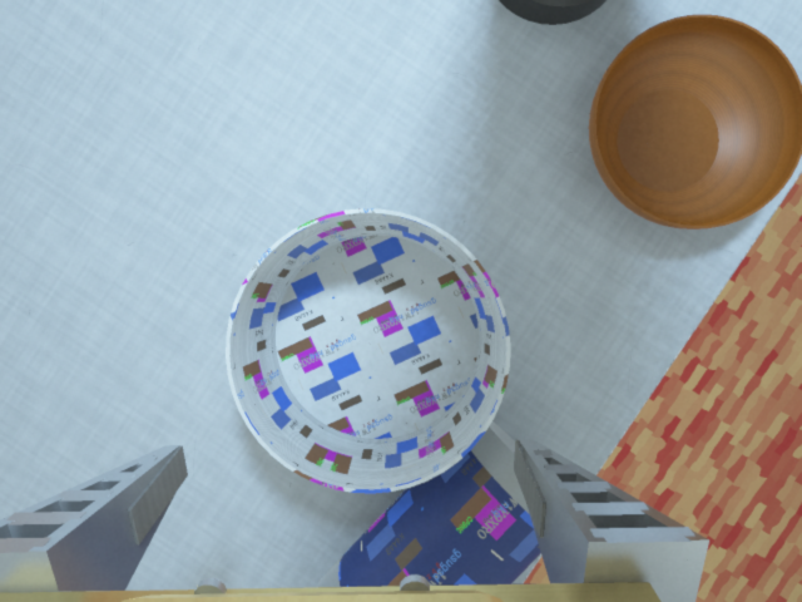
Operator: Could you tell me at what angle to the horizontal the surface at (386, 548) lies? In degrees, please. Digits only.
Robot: 57
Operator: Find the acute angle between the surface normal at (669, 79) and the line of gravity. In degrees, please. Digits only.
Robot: 26
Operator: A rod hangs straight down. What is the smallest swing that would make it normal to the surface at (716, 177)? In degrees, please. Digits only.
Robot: 26
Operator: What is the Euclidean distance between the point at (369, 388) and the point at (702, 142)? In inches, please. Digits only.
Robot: 10.0
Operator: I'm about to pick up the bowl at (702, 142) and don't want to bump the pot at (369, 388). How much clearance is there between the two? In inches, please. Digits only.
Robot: 3.6
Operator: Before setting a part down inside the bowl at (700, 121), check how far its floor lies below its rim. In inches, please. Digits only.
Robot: 1.1
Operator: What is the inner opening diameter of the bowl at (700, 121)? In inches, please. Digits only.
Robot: 4.5
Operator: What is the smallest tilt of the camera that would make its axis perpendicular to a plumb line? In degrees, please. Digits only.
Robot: 89
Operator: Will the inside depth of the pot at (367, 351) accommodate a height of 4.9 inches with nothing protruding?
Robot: no
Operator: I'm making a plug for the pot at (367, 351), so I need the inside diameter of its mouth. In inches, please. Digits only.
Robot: 5.0
